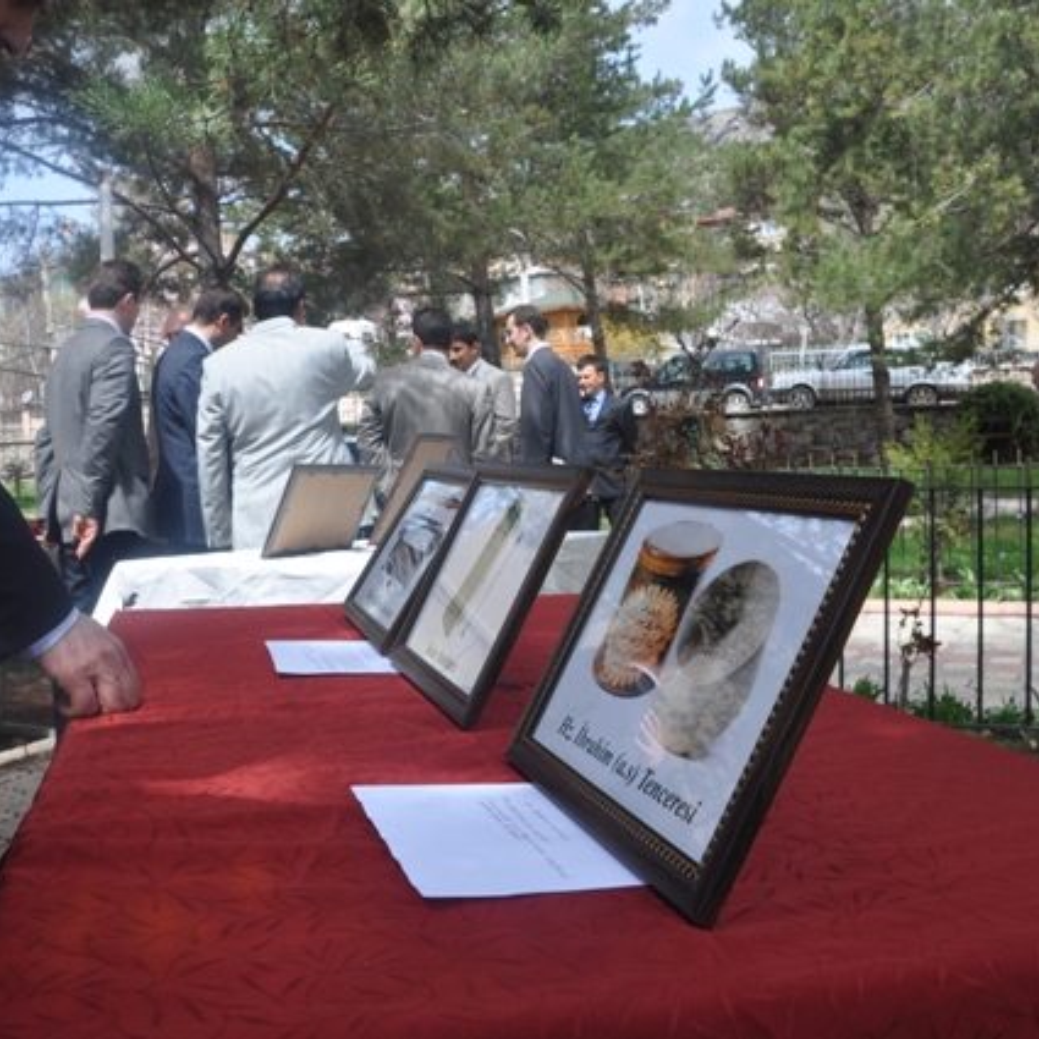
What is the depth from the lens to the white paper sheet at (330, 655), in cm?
219.1
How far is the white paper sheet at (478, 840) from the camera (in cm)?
119.7
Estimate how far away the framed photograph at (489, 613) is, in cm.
183.4
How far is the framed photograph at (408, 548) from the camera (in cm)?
236.5
